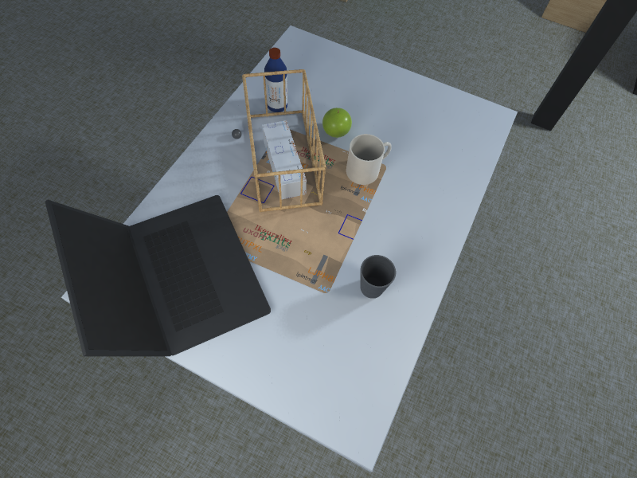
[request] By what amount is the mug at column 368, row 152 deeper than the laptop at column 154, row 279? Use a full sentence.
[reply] The depth gap between the laptop at column 154, row 279 and the farther mug at column 368, row 152 is 0.6 feet.
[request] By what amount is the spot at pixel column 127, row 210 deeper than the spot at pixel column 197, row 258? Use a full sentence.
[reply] The depth gap between the spot at pixel column 197, row 258 and the farther spot at pixel column 127, row 210 is 2.6 feet.
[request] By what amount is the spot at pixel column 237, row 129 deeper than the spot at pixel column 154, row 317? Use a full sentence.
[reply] The depth gap between the spot at pixel column 154, row 317 and the farther spot at pixel column 237, row 129 is 0.9 feet.
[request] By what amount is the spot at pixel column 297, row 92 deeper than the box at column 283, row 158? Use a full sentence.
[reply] The depth gap between the box at column 283, row 158 and the farther spot at pixel column 297, row 92 is 0.7 feet.
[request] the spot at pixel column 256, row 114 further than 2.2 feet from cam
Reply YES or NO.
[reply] YES
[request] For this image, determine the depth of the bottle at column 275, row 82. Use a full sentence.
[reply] From where the picture was taken, the bottle at column 275, row 82 is about 4.1 feet away.
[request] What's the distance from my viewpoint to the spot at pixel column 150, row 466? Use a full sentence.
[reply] The distance between the lens and the spot at pixel column 150, row 466 is 4.8 feet.
